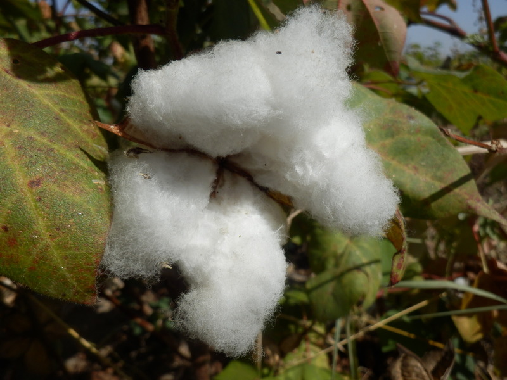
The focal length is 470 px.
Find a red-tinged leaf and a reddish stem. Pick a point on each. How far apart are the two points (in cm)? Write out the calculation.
Red-tinged leaf: at (400, 247), depth ≈ 14.3 cm
Reddish stem: at (100, 34), depth ≈ 14.2 cm
Gap across the image ≈ 11.1 cm
Depth gap = 14.3 - 14.2 = 0.1 cm
Total distance = √(gap across the image² + depth gap²) = √(11.1² + 0.1²) = 11.1 cm
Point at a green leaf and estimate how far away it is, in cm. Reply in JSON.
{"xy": [342, 270], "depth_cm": 21.4}
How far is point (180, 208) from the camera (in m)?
0.126
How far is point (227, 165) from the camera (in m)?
0.140
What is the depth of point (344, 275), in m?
0.211
